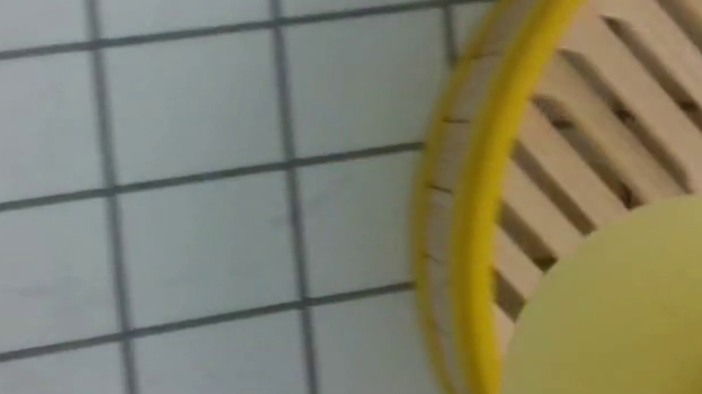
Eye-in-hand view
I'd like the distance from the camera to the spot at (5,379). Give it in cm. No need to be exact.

28 centimetres

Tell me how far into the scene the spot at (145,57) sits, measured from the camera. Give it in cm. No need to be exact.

28 centimetres

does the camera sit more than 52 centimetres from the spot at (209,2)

no

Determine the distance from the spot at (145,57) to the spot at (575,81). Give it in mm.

114 millimetres

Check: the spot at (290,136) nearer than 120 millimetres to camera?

no

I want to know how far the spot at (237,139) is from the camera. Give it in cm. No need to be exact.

28 centimetres

